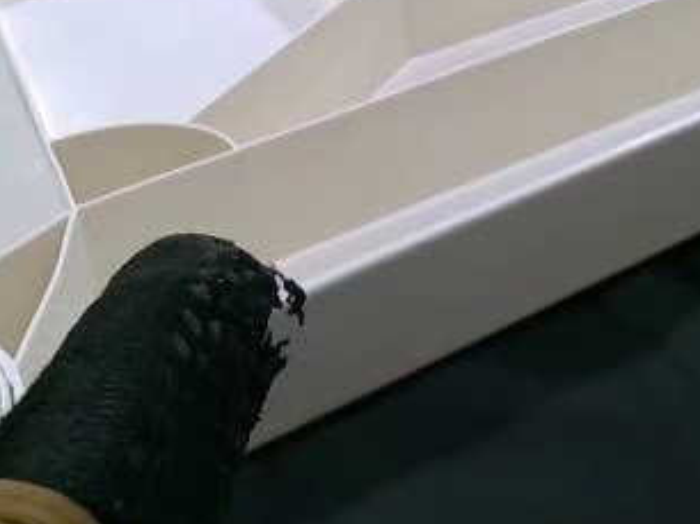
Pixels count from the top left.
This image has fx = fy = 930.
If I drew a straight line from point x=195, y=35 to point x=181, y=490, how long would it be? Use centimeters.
around 21.0 cm
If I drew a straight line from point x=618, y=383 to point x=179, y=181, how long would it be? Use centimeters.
around 8.9 cm
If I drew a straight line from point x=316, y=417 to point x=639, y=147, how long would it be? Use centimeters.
around 7.6 cm
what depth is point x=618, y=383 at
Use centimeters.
around 17.3 cm
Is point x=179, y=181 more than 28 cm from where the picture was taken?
no
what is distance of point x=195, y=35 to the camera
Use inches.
around 10.4 in
